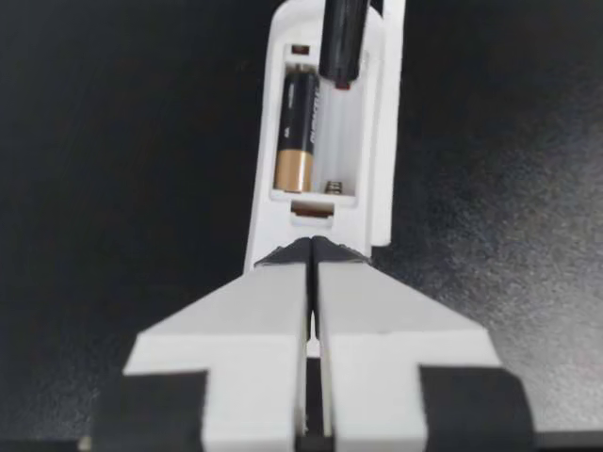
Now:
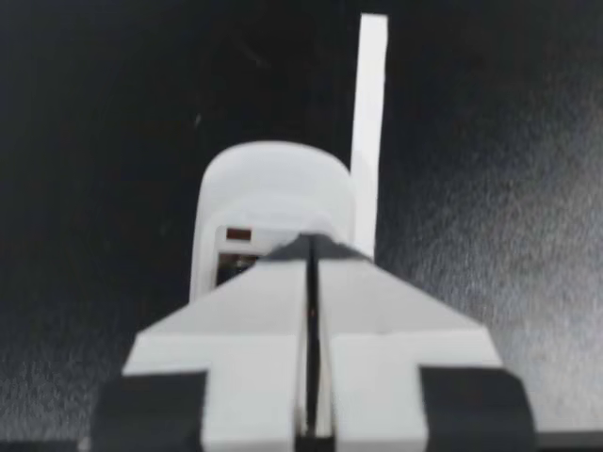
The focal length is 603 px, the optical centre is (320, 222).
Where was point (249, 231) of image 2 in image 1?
[308, 47]
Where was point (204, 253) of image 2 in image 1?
[275, 63]
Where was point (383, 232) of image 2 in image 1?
[406, 69]
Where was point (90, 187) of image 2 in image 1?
[185, 32]
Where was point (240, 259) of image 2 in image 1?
[301, 67]
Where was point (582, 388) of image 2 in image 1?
[560, 188]
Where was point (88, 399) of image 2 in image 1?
[179, 185]
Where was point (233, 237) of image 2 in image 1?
[296, 52]
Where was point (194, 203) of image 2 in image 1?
[263, 45]
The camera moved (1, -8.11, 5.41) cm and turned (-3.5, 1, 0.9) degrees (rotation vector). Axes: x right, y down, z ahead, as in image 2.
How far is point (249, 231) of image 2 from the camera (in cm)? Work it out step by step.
Same point in image 1: (308, 47)
Lens distortion: small
With the camera's turn undone = (308, 47) rotated by (3.5, -1, -0.9) degrees = (294, 6)
Shift in y = 6 - 231 = -225 px
Pixels from centre = 6 - 222 = -216 px
Depth = (focal length * move down - pixels from centre * move ahead) / shift = (603 * (-8.11) - (-216) * 5.41) / (-225) = (-4890.33 - (-1168.56)) / (-225) = -3721.77 / (-225) = 16.5 cm
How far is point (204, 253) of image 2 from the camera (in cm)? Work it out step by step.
Same point in image 1: (275, 63)
Lens distortion: small
With the camera's turn undone = (275, 63) rotated by (3.5, -1, -0.9) degrees = (261, 23)
Shift in y = 23 - 253 = -230 px
Pixels from centre = 23 - 222 = -199 px
Depth = (focal length * move down - pixels from centre * move ahead) / shift = (603 * (-8.11) - (-199) * 5.41) / (-230) = (-4890.33 - (-1076.59)) / (-230) = -3813.74 / (-230) = 16.6 cm
